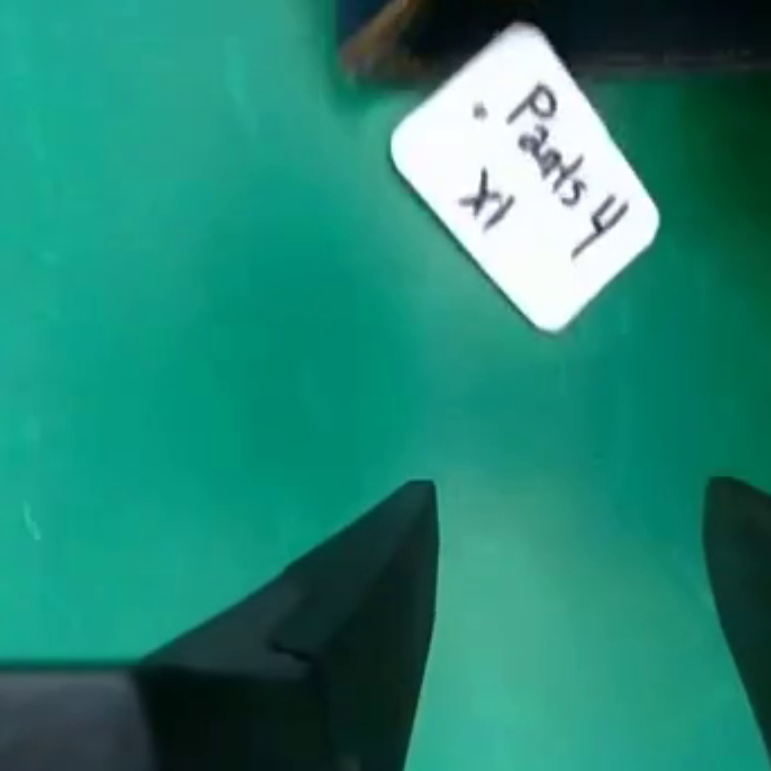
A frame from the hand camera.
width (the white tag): 5 centimetres
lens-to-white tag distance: 15 centimetres
